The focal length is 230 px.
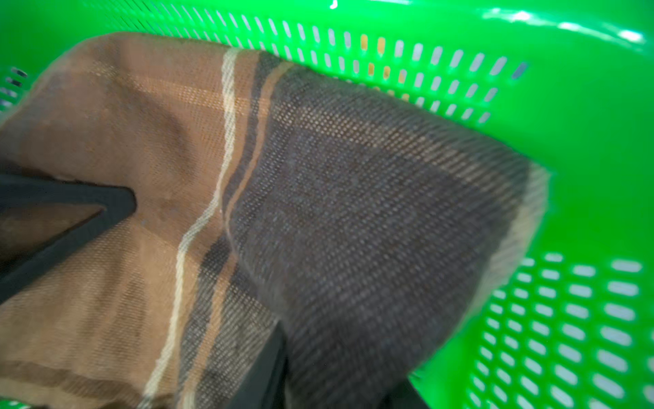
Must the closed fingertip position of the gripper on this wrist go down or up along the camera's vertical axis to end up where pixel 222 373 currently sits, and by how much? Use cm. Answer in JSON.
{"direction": "down", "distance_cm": 2.5}

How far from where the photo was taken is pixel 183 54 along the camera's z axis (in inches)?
4.95

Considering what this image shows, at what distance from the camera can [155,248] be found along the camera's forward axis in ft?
0.44

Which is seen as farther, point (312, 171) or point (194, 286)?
point (194, 286)

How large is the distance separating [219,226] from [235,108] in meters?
0.06

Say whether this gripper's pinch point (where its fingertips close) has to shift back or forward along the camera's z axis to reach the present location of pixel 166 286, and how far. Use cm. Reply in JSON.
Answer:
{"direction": "forward", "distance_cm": 3.4}

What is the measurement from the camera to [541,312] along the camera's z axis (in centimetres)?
9.8

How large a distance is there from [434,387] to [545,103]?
14.1 centimetres

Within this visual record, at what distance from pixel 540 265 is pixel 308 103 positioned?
0.12 m

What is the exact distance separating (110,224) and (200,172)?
0.204 ft

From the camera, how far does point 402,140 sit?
88mm

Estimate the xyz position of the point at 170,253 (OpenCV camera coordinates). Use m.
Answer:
(-0.087, 0.028, 0.130)

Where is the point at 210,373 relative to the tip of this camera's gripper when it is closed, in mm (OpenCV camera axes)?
(-55, 27, 15)

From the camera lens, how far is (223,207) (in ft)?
0.39

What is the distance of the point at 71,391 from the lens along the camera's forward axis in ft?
0.42

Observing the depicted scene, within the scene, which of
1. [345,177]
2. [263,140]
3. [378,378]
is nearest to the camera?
[378,378]

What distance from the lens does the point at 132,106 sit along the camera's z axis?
138 millimetres

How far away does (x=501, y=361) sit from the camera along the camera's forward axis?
109 mm

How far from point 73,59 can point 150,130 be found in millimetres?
63

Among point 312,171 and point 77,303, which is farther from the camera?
point 77,303

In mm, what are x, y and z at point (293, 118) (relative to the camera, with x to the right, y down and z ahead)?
(-13, -35, 104)

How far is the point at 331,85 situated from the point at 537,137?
0.286 feet

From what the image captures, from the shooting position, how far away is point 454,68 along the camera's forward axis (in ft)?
0.30

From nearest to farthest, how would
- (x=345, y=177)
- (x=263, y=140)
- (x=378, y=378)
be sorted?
(x=378, y=378)
(x=345, y=177)
(x=263, y=140)

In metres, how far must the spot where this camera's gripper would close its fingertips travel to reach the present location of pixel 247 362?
0.04

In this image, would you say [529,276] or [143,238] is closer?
[529,276]

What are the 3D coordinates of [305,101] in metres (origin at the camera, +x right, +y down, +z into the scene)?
(-0.008, -0.042, 0.103)
